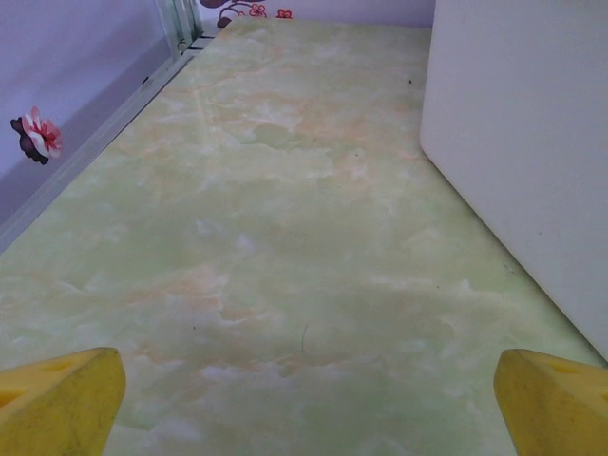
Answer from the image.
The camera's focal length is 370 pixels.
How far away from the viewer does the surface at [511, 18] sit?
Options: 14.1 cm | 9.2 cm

14.1 cm

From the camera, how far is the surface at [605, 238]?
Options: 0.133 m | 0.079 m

0.133 m

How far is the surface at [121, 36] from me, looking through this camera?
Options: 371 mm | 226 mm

371 mm

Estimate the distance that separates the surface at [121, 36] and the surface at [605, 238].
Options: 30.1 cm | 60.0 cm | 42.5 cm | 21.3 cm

42.5 cm

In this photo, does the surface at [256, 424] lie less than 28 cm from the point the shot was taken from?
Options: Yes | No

Yes

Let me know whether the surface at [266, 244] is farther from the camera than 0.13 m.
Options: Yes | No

Yes

